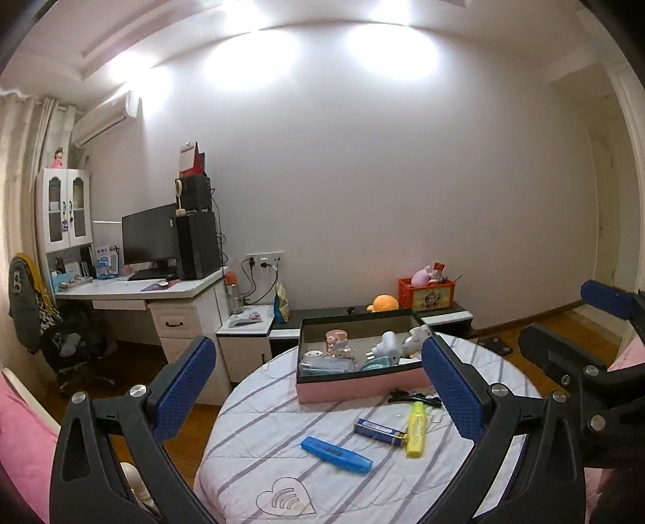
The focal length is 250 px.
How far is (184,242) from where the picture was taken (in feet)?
4.00

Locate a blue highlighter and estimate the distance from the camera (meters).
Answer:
[336,454], 0.253 meters

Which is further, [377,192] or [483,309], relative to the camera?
[483,309]

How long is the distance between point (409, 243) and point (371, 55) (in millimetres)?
1417

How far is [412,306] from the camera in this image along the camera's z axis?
1402 millimetres

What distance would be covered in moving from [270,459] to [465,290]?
1789 mm

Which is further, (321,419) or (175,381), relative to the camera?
(321,419)

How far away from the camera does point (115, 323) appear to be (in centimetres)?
178.3

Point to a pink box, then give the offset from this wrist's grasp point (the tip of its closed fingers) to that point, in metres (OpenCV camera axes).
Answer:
(363, 386), offset (0.078, 0.168, 0.245)

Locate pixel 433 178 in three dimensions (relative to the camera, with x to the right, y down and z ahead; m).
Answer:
(0.780, -0.582, 1.460)

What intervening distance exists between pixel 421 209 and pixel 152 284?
1737mm

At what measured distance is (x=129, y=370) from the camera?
1.46m

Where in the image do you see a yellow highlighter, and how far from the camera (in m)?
(417, 429), 0.277 m

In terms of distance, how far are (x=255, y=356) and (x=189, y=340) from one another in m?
0.38

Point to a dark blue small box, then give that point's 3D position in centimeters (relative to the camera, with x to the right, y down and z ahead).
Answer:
(379, 432), at (8.8, 23.1, 28.1)

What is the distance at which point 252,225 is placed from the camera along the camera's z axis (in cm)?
154.4

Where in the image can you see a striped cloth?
(306,475)

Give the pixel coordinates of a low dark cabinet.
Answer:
(310, 312)

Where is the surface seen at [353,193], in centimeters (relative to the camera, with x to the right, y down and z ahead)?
(23.2, -44.7, 149.4)

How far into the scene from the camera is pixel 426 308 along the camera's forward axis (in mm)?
1400

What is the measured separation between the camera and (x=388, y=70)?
130.5 centimetres

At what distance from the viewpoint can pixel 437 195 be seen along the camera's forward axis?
1481mm

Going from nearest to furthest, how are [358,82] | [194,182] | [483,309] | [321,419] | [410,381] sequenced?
1. [321,419]
2. [410,381]
3. [194,182]
4. [358,82]
5. [483,309]
